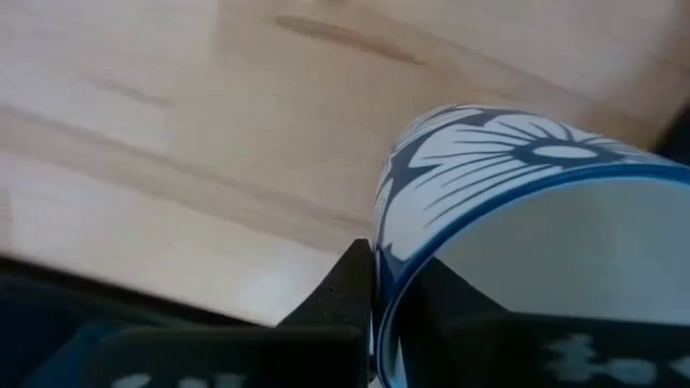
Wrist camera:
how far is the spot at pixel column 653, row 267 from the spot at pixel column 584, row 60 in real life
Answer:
8.9 centimetres.
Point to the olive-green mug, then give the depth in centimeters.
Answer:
I can't spot any olive-green mug.
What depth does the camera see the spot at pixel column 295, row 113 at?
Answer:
16.0 centimetres.
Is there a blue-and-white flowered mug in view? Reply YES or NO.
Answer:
YES.
